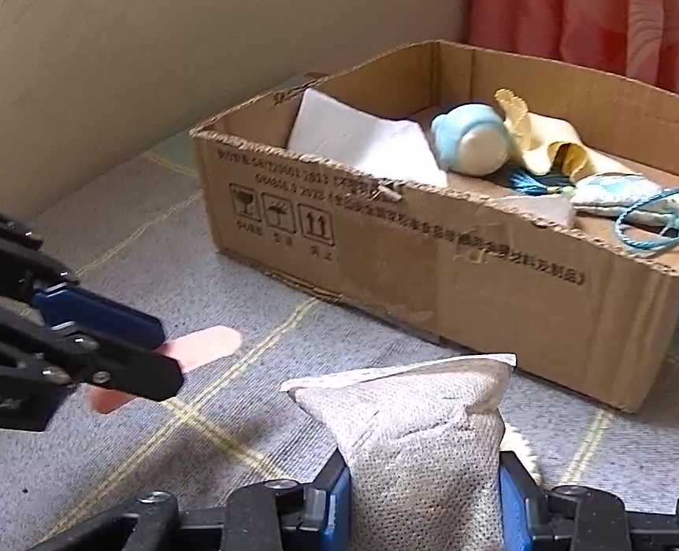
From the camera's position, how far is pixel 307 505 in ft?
0.327

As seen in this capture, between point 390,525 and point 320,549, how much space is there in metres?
0.033

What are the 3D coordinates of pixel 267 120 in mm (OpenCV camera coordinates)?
(-45, -94, 347)

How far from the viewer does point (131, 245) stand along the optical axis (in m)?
0.372

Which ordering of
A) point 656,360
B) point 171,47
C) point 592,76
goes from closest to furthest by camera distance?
point 656,360 < point 592,76 < point 171,47

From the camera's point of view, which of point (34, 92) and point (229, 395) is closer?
point (229, 395)

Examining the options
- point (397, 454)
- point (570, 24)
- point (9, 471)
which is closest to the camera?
point (397, 454)

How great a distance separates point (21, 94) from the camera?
393mm

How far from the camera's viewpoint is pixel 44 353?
0.535ft

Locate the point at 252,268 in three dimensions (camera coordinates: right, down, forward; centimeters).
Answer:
(-5.0, -0.4, 33.5)

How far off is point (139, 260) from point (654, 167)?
1.202 ft

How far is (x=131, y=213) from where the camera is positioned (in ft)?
1.327

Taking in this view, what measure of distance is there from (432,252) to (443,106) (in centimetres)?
27.7

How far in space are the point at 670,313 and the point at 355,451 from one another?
0.439ft

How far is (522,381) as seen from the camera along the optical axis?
0.819ft

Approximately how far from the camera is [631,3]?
709mm

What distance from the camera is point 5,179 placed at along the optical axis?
406 millimetres

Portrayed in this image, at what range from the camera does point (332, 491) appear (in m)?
0.105

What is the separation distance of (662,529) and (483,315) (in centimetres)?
16.8

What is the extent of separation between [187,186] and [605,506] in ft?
1.279

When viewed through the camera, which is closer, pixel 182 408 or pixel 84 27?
pixel 182 408

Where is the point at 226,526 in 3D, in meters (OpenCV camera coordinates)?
(-0.018, 0.038, 0.083)

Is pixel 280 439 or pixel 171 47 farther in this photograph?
pixel 171 47
